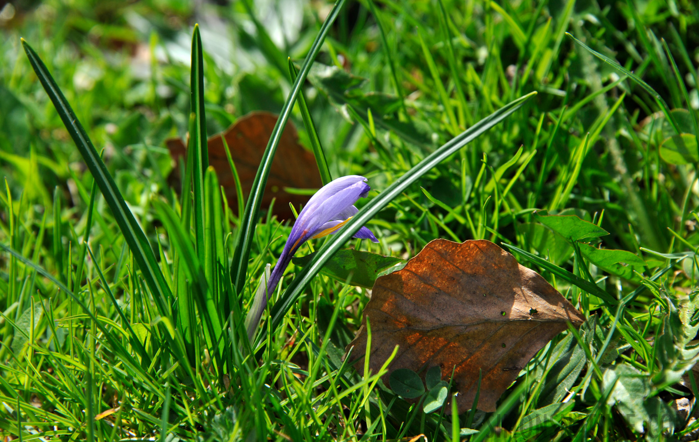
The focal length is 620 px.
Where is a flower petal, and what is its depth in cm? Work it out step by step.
Position in the image: (325, 211)
Edge pixels: (287, 242), (364, 182)
Size in pixels = √((364 - 287)² + (242 - 182)²) = 98 px
Physical size ≈ 3.6 cm
Depth = focal length × physical size / size in pixels = 620 × 3.6 / 98 = 22.8 cm
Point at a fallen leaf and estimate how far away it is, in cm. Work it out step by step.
Position in the image: (463, 317)
Edge pixels: (362, 321), (580, 315)
Size in pixels = √((580 - 362)² + (321 - 315)²) = 218 px
Physical size ≈ 8.3 cm
Depth = focal length × physical size / size in pixels = 620 × 8.3 / 218 = 23.6 cm
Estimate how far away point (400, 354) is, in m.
0.237
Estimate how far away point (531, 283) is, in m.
0.234
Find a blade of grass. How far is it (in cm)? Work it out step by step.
Position in the image: (383, 203)
Edge pixels: (255, 345), (534, 92)
Size in pixels = √((534 - 255)² + (345 - 92)²) = 377 px
Physical size ≈ 13.5 cm
Depth = focal length × physical size / size in pixels = 620 × 13.5 / 377 = 22.2 cm
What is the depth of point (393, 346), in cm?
23.7
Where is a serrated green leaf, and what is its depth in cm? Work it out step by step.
Position in the image: (353, 265)
Edge pixels: (291, 261), (400, 261)
Size in pixels = 400 - 291 = 109 px
Physical size ≈ 4.3 cm
Depth = focal length × physical size / size in pixels = 620 × 4.3 / 109 = 24.5 cm
